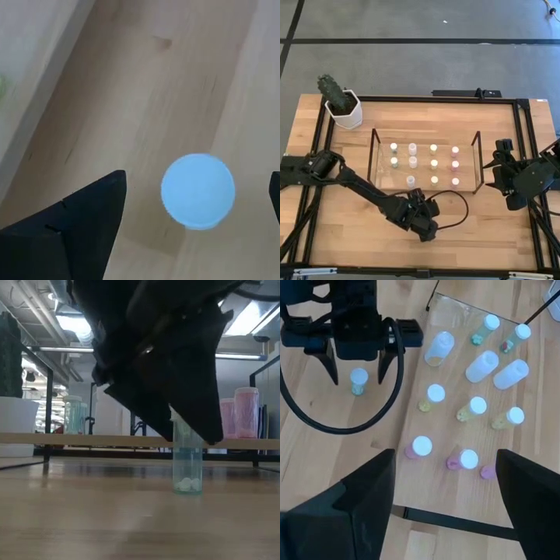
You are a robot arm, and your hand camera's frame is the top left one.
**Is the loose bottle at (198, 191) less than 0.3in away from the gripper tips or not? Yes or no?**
No

